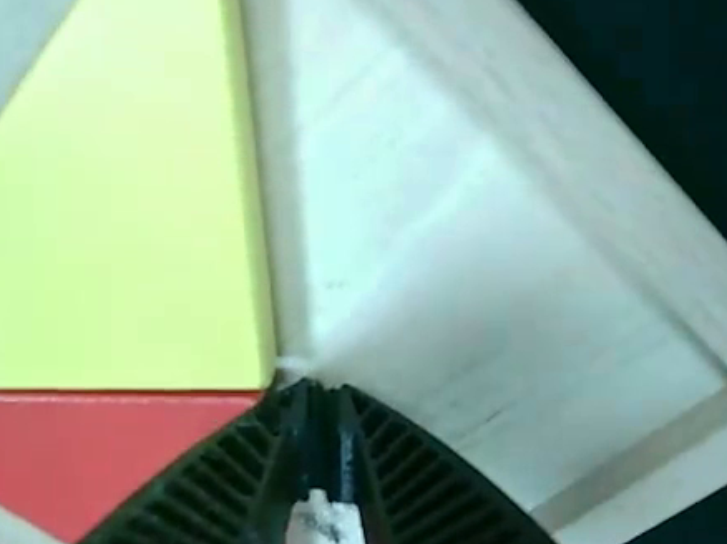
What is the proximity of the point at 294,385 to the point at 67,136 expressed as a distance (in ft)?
0.17

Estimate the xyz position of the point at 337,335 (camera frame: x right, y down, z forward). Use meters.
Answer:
(-0.004, 0.010, 0.122)

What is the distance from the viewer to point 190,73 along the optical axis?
10.1cm

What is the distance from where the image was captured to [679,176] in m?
0.10

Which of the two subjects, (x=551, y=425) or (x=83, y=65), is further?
(x=551, y=425)

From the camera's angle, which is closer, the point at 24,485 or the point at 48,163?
the point at 48,163

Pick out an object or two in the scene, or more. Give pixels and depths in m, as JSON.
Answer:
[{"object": "yellow triangle", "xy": [95, 201], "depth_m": 0.110}, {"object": "red triangle", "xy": [60, 442], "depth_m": 0.131}]

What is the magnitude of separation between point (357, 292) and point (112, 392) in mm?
46

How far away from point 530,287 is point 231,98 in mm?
50

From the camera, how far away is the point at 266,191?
111 mm

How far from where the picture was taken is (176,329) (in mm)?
119

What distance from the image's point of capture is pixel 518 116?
0.10 meters

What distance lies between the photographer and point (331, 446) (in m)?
0.12

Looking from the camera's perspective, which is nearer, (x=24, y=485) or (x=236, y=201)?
(x=236, y=201)

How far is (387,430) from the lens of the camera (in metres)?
0.11

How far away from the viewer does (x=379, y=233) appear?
0.11 metres

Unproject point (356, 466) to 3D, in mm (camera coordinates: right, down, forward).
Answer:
(-1, 29, 112)
